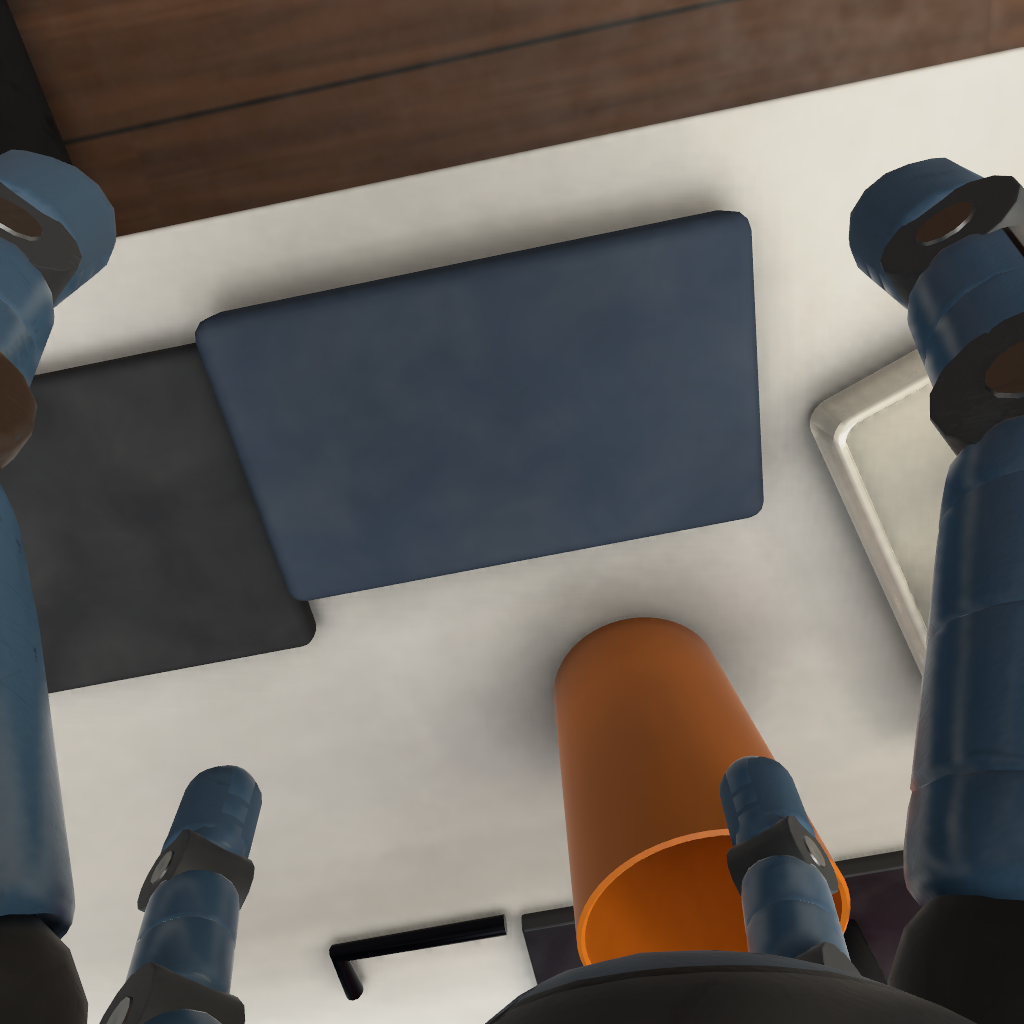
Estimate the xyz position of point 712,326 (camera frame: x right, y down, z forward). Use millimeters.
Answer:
(79, -73, 279)

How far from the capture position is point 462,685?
0.381m

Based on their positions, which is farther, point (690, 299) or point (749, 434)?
point (749, 434)

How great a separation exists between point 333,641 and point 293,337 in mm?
163

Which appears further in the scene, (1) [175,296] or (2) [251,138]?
(2) [251,138]

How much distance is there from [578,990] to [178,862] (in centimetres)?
17.2

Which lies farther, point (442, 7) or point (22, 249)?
point (442, 7)

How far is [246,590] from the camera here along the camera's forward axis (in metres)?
0.331

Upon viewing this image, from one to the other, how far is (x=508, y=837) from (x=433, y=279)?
1.074 feet

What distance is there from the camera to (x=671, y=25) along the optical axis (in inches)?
34.98

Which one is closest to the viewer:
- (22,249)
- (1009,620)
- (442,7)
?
(1009,620)

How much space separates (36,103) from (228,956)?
106.4cm

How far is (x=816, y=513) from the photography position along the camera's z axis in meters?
0.348

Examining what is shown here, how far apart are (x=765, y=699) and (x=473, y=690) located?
0.162m

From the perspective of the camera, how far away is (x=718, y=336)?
0.920 ft

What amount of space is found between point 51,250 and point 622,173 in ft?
0.758

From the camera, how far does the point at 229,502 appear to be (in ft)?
1.027

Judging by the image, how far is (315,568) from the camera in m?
0.315

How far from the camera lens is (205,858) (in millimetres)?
176

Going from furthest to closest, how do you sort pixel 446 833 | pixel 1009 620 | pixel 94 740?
pixel 446 833 → pixel 94 740 → pixel 1009 620

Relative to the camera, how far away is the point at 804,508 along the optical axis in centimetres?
34.6

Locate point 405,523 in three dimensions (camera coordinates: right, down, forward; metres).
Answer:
(-0.046, 0.005, 0.308)

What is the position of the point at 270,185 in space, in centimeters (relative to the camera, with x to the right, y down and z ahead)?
(-32.1, -43.4, 94.2)
